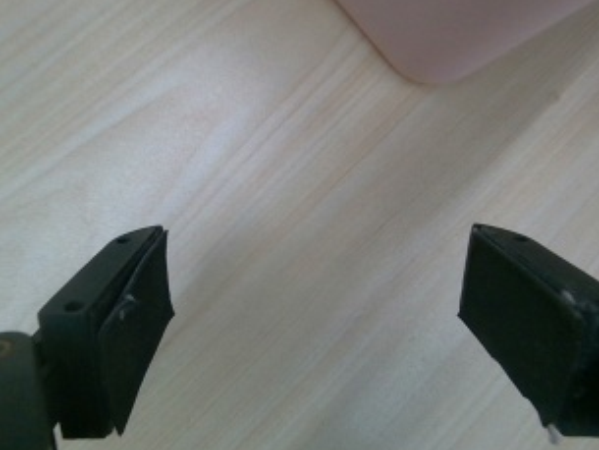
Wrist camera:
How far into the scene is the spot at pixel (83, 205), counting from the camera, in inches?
5.9
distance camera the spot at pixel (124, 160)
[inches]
6.0
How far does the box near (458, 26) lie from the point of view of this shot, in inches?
5.7
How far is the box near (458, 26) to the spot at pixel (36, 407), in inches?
6.1
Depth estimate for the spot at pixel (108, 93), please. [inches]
5.9
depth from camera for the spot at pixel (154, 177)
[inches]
6.1
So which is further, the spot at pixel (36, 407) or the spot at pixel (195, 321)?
spot at pixel (195, 321)
